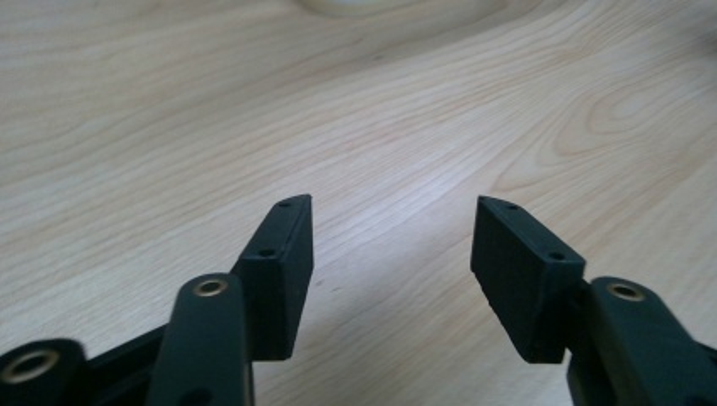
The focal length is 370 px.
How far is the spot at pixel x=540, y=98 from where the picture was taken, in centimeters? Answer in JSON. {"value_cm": 20.4}
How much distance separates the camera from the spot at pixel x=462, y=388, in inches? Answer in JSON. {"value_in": 4.6}
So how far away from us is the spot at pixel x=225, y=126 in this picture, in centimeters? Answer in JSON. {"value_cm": 17.4}
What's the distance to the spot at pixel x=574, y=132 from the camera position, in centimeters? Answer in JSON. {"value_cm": 19.0}
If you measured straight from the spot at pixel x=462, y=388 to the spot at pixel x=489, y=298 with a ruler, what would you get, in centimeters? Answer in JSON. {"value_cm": 4.3}
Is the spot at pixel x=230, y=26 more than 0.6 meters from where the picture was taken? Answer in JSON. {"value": false}
